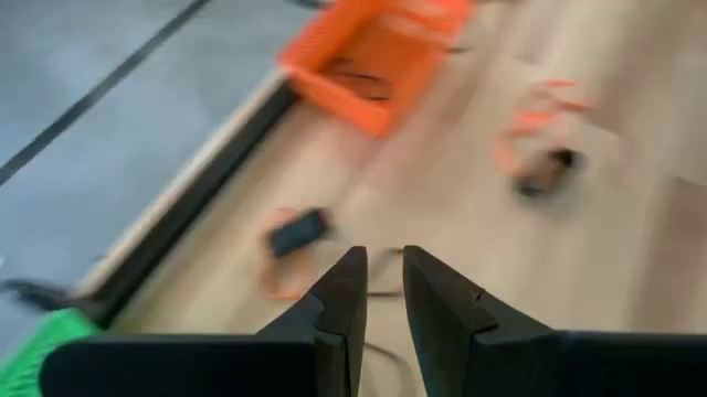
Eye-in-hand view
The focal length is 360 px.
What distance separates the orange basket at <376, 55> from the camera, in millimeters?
approx. 366 mm
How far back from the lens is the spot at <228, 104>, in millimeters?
approx. 1446 mm
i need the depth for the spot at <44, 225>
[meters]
approx. 1.24 m
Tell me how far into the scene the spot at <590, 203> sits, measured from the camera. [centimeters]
approx. 29 cm
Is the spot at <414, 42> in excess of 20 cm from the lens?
yes
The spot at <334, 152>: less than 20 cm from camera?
no
